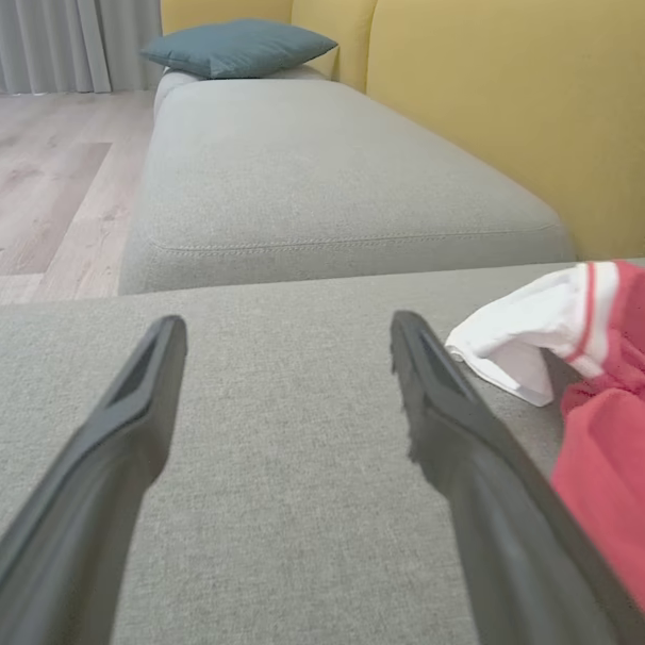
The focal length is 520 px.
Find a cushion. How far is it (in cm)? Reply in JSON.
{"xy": [245, 47], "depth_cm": 155.3}
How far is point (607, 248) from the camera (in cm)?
65.0
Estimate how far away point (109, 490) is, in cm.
6.8
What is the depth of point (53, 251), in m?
1.301
